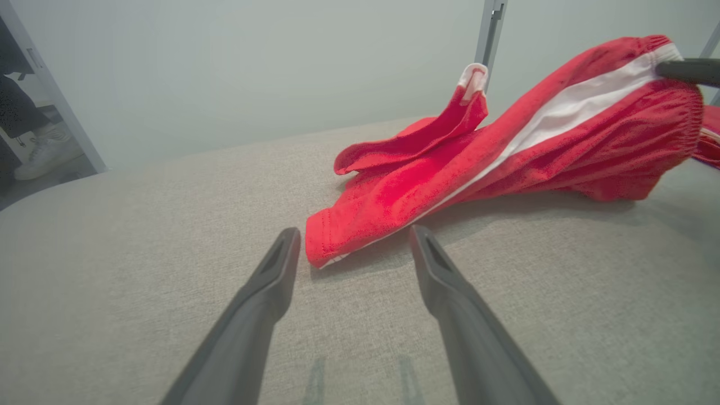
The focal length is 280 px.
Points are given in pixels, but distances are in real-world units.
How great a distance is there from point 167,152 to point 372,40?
1.771ft

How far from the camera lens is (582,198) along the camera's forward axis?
247 millimetres

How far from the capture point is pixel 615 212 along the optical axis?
23.4cm

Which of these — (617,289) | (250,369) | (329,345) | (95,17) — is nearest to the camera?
(250,369)

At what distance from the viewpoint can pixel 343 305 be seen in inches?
7.00

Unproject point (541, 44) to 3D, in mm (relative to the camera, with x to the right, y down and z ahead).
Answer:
(518, -431, 778)

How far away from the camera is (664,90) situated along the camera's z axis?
7.50 inches

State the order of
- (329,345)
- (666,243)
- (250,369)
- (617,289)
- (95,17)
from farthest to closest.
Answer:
(95,17), (666,243), (617,289), (329,345), (250,369)

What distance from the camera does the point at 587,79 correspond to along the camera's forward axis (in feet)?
0.652

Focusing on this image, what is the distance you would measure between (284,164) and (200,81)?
408 millimetres

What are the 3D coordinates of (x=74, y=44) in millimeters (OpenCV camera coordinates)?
(-526, -278, 477)

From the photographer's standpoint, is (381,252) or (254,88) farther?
(254,88)

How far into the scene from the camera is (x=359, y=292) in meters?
0.184

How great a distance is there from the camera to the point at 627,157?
20.8cm

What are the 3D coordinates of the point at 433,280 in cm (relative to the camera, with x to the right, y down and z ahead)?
(2.1, 2.4, 7.8)

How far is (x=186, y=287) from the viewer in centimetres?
19.1

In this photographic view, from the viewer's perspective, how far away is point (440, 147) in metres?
0.224

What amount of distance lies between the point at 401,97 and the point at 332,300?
2.163 ft

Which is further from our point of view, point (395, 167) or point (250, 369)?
point (395, 167)

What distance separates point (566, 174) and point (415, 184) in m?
0.127

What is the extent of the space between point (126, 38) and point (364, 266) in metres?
0.638

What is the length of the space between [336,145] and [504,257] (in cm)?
24.0
